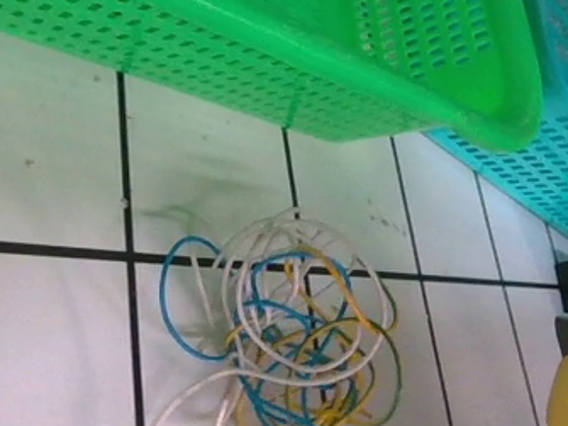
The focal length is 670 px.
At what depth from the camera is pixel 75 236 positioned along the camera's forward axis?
0.24 meters

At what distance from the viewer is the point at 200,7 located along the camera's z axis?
0.17m

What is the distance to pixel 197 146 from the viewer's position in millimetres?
293

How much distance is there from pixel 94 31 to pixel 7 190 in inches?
2.43

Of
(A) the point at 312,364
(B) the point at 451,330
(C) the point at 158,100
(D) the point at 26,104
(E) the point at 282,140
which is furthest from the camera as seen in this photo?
(B) the point at 451,330

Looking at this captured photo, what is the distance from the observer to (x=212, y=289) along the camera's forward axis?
27.8 cm

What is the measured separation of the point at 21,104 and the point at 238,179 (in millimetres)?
108

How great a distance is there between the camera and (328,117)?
0.30 m

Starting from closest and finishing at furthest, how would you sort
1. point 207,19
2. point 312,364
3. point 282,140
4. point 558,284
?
point 207,19
point 312,364
point 282,140
point 558,284

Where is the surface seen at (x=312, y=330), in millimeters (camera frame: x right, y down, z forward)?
(12, 51, 309)

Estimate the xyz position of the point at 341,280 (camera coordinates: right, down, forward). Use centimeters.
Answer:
(2.5, 3.0, 31.2)

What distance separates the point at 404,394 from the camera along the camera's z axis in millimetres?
355

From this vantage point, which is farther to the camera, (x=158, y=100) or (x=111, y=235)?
(x=158, y=100)

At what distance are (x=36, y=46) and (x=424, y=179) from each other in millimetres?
266

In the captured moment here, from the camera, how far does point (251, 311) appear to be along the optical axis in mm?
283

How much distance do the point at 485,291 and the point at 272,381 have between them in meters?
0.22

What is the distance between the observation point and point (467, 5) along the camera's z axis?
0.36m

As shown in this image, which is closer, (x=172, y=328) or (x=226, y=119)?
(x=172, y=328)

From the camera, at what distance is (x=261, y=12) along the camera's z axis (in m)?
0.18

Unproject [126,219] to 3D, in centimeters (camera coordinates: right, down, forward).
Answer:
(-6.1, 0.3, 25.4)

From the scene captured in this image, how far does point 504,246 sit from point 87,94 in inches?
13.10

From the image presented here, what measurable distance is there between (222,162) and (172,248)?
0.06 m

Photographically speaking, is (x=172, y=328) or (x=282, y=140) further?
(x=282, y=140)
